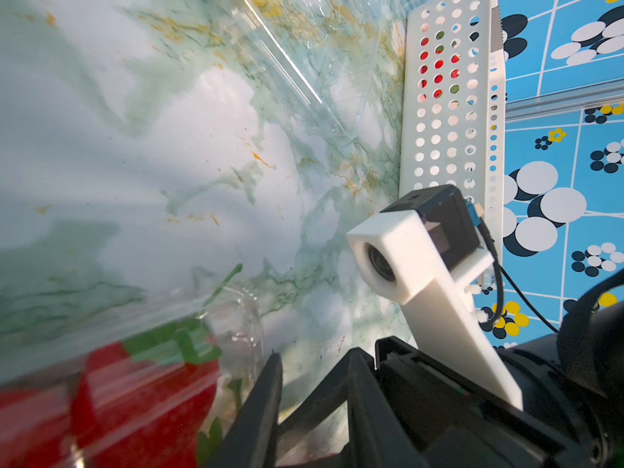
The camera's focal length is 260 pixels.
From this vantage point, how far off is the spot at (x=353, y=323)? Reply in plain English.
Looks like 22.7 cm.
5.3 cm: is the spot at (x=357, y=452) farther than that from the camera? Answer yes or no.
Yes.
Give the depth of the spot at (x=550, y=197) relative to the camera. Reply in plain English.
Depth: 62.1 cm.
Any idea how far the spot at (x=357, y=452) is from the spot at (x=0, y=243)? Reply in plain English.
Just about 11.6 cm.
